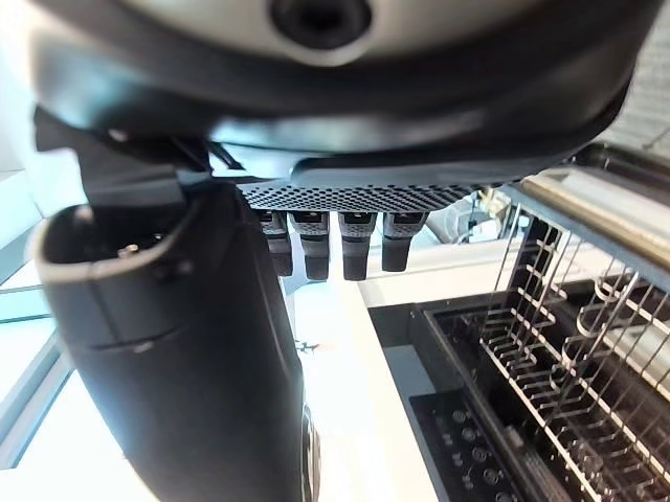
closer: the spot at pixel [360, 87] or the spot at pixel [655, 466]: the spot at pixel [360, 87]
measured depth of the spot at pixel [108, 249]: 6 centimeters
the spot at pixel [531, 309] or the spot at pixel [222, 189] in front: the spot at pixel [222, 189]
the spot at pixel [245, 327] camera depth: 7 centimeters
